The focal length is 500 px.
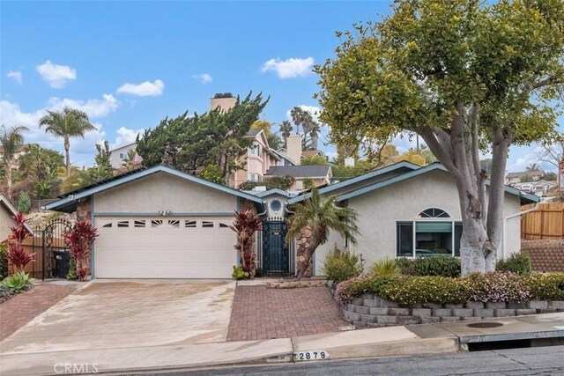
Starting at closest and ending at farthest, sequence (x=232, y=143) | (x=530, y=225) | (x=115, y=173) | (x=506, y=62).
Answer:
1. (x=506, y=62)
2. (x=530, y=225)
3. (x=232, y=143)
4. (x=115, y=173)

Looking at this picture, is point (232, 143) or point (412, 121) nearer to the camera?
point (412, 121)

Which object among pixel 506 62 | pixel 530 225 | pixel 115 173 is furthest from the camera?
pixel 115 173

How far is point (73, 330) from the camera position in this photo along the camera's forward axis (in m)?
11.1

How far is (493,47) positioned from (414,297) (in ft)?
17.6

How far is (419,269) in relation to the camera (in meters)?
15.6

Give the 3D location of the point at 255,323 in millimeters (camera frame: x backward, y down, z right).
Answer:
(-11188, 3052, -604)

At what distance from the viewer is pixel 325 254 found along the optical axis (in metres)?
17.8

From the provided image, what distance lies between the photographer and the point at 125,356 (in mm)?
9078

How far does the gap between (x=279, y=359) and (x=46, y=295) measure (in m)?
9.46

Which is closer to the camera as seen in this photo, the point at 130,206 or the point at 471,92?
the point at 471,92

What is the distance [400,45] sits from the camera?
11539 mm

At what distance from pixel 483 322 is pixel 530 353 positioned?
1.83 metres

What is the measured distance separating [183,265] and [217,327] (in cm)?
716

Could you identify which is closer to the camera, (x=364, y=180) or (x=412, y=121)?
(x=412, y=121)

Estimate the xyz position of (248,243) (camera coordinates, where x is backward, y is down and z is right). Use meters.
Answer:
(-17.27, 1.93, -1.15)

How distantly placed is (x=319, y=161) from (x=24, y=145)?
3493 centimetres

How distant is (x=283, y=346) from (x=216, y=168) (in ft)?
93.3

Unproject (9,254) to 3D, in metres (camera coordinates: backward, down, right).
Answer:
(-16.92, 2.25, -9.28)

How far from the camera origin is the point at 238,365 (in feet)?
27.4

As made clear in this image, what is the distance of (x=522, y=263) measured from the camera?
613 inches

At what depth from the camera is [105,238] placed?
59.2 ft

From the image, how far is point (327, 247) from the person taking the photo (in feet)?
58.5
